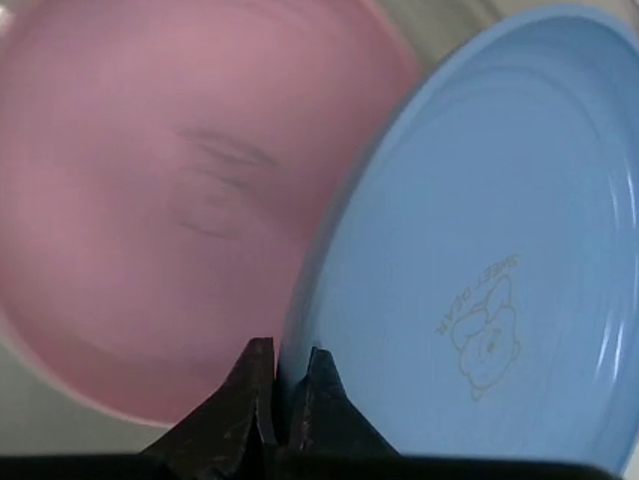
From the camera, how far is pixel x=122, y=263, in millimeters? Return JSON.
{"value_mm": 257}
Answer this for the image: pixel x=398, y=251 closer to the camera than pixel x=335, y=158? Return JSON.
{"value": true}
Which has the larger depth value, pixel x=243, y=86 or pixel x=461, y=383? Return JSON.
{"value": "pixel x=243, y=86"}
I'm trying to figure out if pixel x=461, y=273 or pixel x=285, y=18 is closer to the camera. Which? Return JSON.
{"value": "pixel x=461, y=273"}
